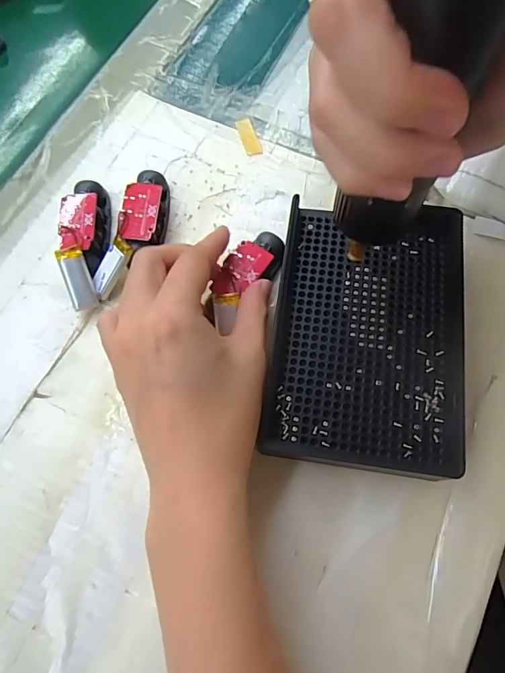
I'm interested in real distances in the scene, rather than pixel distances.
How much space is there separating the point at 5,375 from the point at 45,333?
3.0cm

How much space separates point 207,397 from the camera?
162mm

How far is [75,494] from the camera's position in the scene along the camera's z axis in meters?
0.20

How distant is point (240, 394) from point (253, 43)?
271 mm

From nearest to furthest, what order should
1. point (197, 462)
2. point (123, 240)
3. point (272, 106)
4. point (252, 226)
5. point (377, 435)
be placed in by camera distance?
point (197, 462) → point (377, 435) → point (123, 240) → point (252, 226) → point (272, 106)

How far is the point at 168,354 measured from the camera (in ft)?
0.53

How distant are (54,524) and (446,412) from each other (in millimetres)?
195

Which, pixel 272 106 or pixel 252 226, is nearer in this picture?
pixel 252 226

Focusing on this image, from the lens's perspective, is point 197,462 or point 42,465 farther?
point 42,465

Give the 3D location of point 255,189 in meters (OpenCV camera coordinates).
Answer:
(0.002, -0.093, 0.260)

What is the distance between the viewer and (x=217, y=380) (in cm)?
16.6

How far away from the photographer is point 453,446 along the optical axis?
7.19 inches

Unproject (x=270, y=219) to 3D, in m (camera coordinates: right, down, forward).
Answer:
(0.011, -0.072, 0.253)

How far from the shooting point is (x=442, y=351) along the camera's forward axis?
205 millimetres

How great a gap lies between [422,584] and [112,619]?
14.2 cm

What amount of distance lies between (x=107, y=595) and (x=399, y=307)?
0.651 feet

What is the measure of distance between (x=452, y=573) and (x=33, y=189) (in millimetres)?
317

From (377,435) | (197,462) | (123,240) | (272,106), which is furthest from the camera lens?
(272,106)

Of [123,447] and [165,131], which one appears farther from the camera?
[165,131]

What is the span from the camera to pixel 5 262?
0.805ft

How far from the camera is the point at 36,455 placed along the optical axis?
0.685 feet

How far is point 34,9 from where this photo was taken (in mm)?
349

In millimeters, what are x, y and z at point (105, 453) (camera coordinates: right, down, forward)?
(-75, 60, 210)
